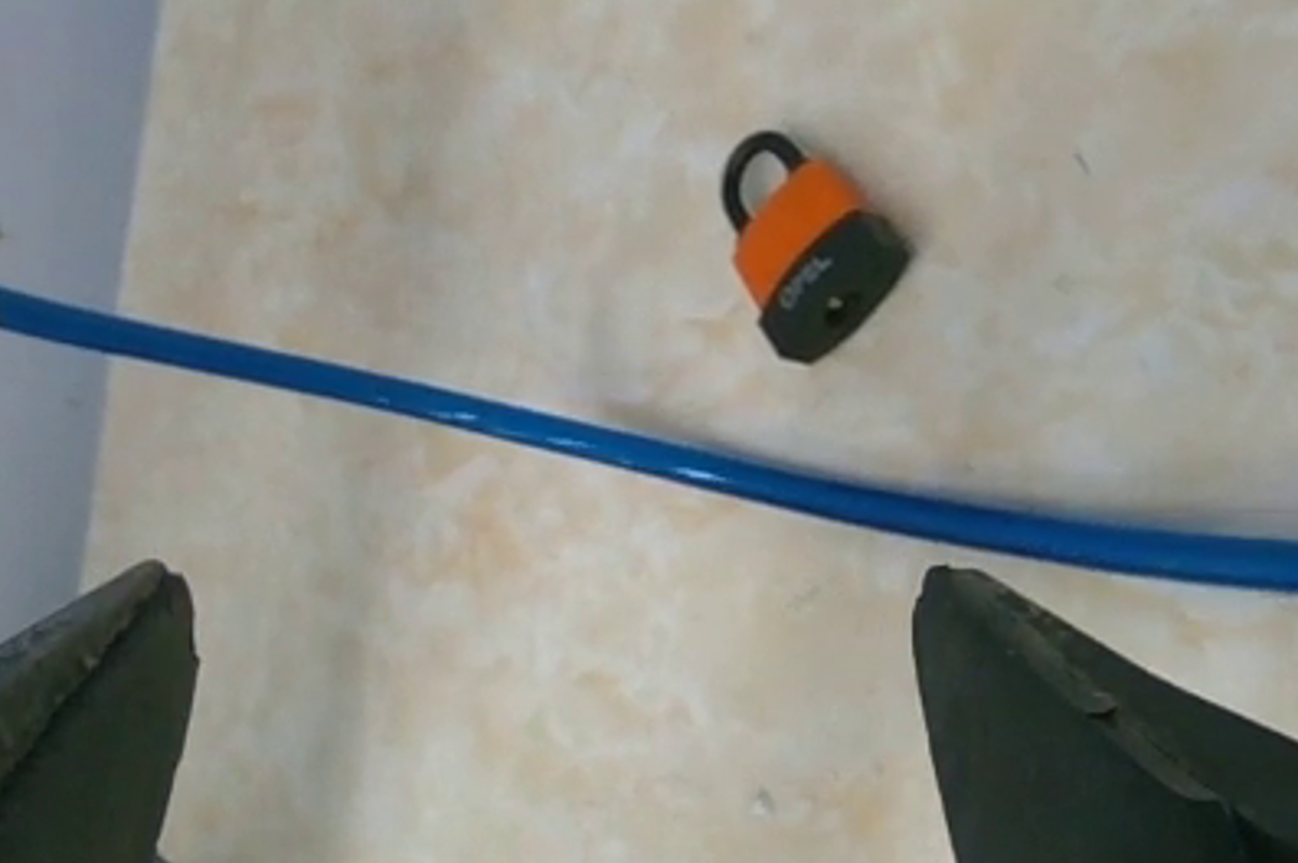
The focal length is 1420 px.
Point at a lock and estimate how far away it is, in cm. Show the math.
Pixel: (825, 256)
Edge pixels: (749, 287), (853, 183)
Apparent size = sqrt((853 - 749)**2 + (287 - 183)**2) = 147 px
Real size ~ 4.2 cm
Depth = focal length * real size / apparent size = 1420 * 4.2 / 147 = 40.6 cm
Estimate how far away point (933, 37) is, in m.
0.40
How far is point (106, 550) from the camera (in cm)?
77.9
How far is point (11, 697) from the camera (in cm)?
10.3
